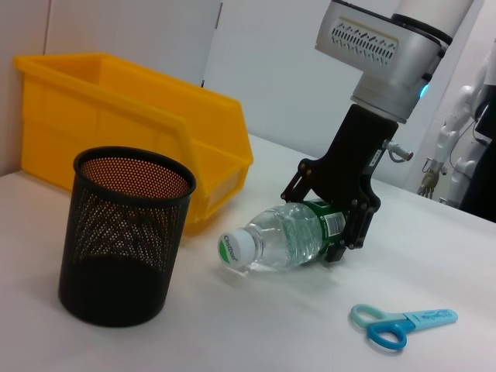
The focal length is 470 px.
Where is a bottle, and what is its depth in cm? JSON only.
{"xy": [287, 236], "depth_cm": 43.5}
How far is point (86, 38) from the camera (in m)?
0.54
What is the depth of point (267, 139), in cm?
88.6
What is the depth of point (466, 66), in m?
2.26
